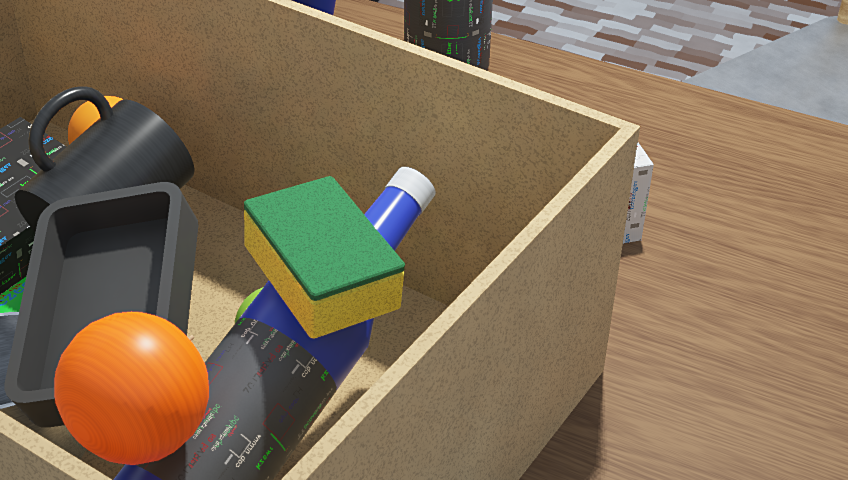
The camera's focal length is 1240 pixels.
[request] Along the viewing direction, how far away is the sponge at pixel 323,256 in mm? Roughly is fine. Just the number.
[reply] 721
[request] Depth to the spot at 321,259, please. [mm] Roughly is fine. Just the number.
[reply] 719
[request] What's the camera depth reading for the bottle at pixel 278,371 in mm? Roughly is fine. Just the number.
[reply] 731
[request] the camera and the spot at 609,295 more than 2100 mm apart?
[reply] no
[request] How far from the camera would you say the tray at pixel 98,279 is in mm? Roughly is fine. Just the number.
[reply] 812
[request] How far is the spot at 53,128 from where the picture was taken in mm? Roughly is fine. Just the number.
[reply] 1148
